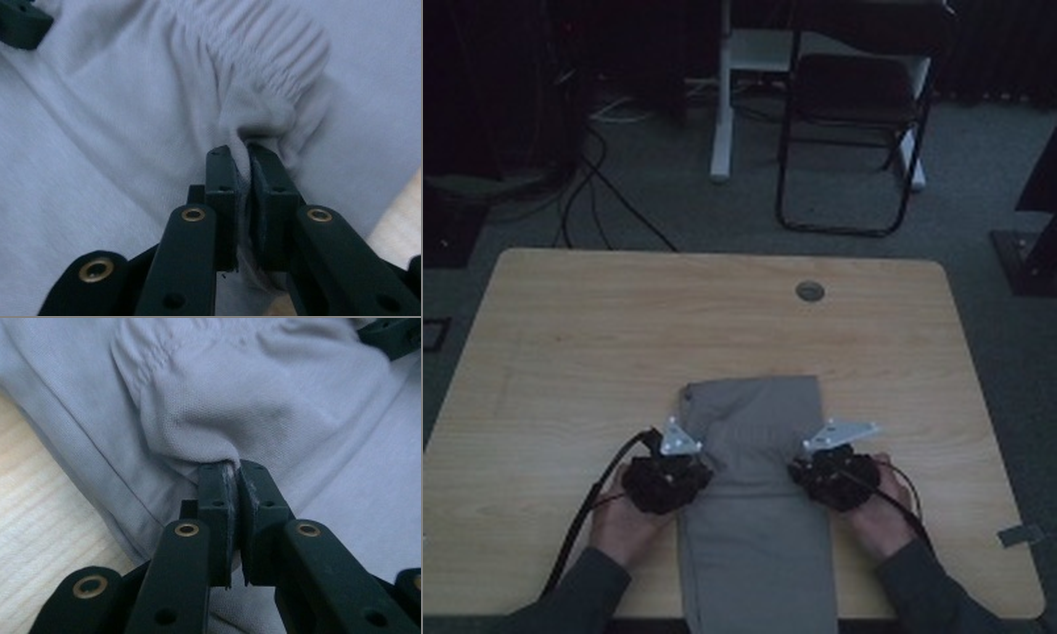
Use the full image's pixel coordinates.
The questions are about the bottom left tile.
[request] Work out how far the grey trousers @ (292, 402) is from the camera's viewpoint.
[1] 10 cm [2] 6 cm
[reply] 1
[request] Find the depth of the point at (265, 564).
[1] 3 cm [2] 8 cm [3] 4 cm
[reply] 2
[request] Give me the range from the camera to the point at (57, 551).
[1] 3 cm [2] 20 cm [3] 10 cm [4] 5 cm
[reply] 3
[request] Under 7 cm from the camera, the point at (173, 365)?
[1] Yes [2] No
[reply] 2
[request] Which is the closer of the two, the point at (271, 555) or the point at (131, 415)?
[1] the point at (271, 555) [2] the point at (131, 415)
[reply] 1
